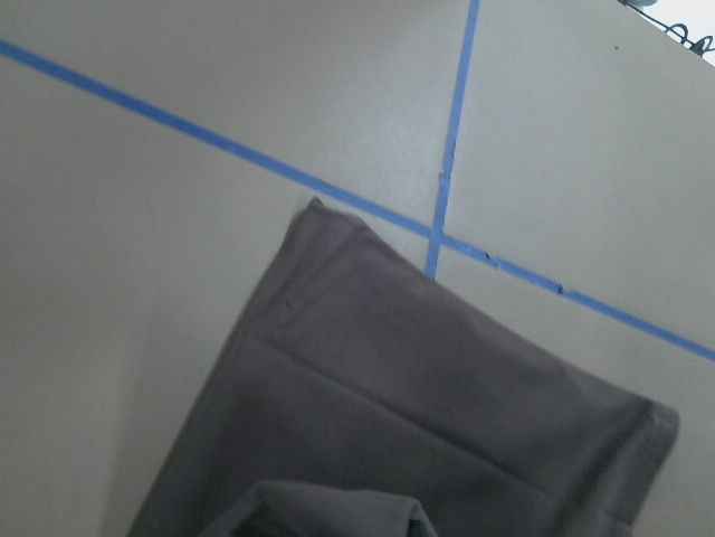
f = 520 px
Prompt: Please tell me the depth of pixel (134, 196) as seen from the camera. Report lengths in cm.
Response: 32.8 centimeters from the camera.

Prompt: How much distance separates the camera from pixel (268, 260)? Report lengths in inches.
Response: Somewhere near 13.8 inches.

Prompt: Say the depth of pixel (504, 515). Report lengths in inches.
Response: I'd say 14.3 inches.

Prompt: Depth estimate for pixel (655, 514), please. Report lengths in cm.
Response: 41.7 centimeters, roughly.

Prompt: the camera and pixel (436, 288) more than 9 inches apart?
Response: yes

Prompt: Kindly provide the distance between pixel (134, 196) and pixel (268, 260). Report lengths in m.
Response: Straight line: 0.093 meters.

